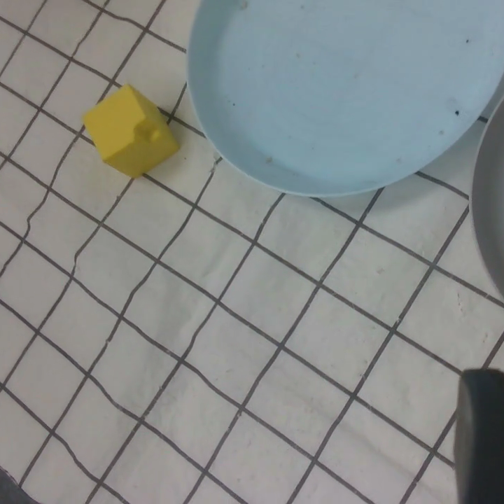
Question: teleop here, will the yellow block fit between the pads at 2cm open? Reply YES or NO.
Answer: NO.

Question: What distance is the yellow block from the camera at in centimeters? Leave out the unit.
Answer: 37.0

